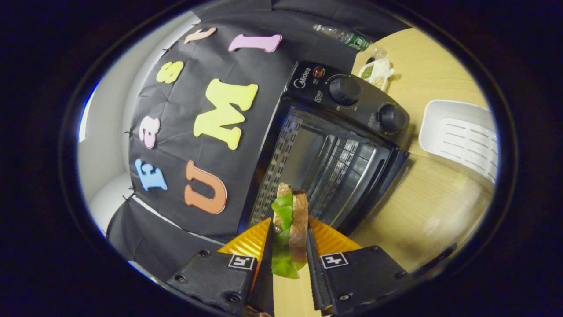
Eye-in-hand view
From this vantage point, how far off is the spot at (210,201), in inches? Around 28 inches.
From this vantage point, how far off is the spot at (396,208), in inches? Around 6 inches.
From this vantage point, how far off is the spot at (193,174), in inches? Around 27 inches.
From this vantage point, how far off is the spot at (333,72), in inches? Around 5 inches.
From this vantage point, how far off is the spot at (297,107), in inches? Around 6 inches.
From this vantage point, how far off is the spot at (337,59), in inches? Around 19 inches.
